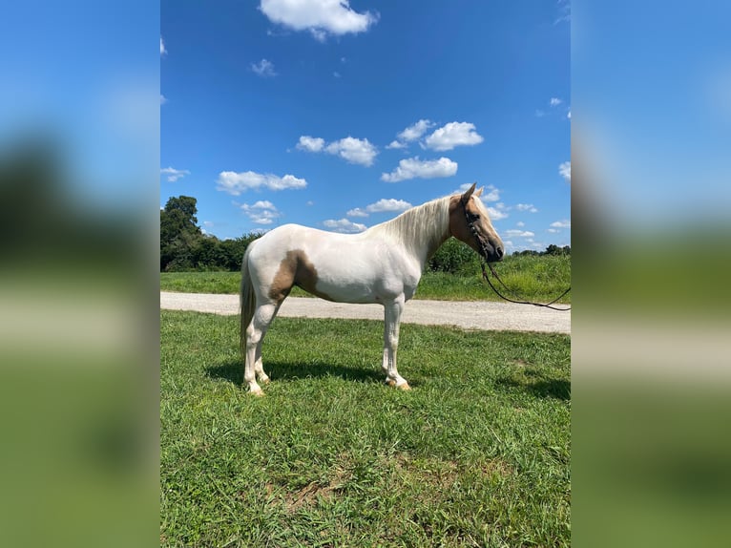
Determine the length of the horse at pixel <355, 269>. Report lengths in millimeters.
2437mm
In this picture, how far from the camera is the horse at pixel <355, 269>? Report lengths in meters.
3.717m
